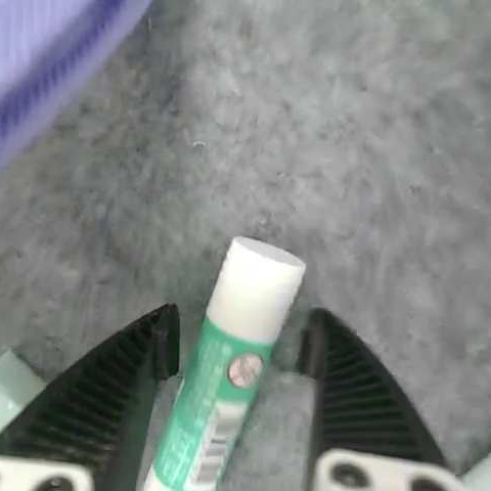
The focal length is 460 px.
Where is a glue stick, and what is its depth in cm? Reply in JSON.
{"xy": [261, 276], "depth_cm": 11.1}
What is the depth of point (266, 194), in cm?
12.4
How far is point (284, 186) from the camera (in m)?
0.124
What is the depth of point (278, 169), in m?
0.123
